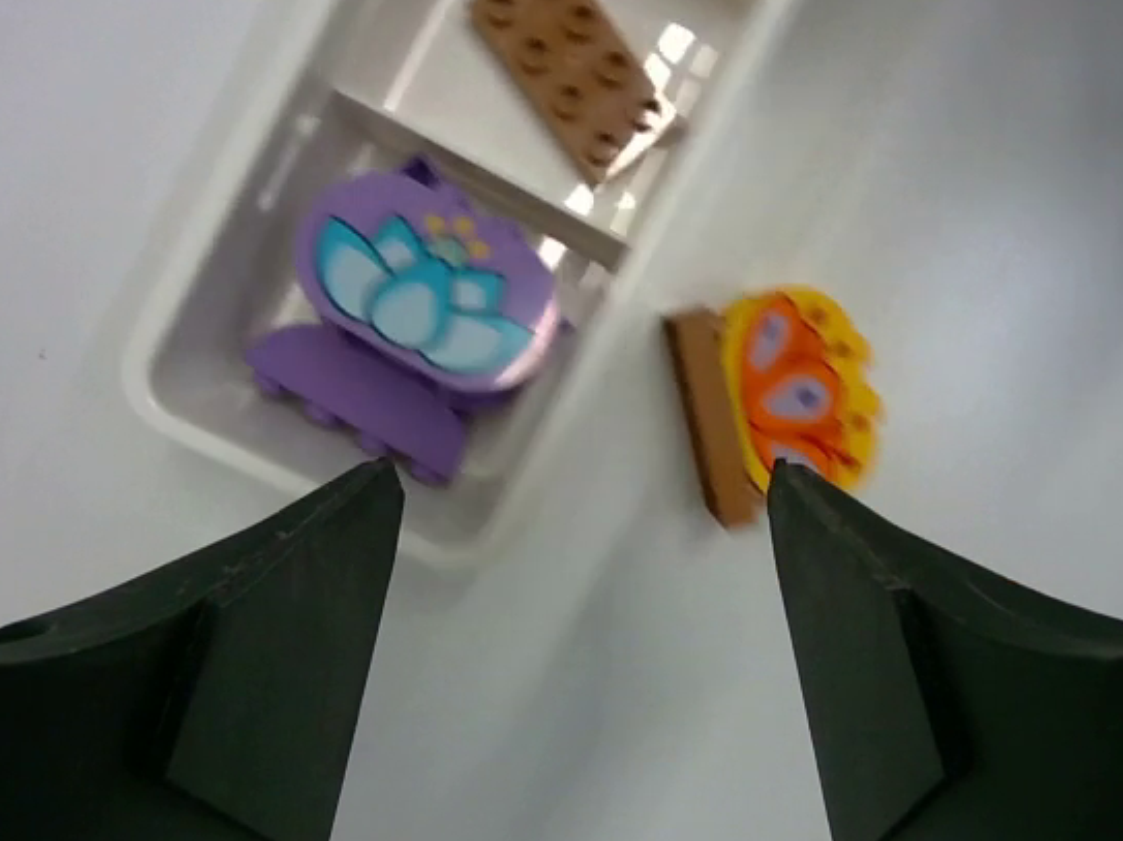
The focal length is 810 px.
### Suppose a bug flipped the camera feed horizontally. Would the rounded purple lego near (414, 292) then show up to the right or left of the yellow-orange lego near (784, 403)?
Right

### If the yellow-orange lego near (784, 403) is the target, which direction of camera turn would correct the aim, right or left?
Right

